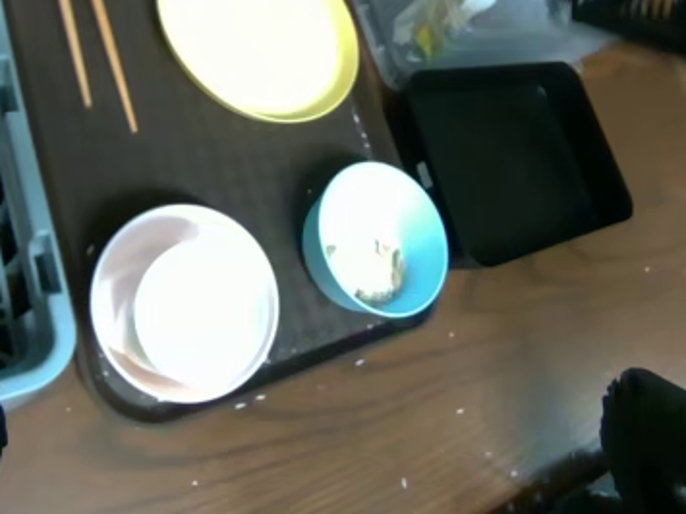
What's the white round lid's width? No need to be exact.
8 cm.
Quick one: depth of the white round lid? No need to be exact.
41 cm.
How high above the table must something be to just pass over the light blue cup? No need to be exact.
4 cm.
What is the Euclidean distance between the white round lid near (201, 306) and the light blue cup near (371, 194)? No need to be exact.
18 cm.
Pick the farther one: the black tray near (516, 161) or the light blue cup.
The black tray.
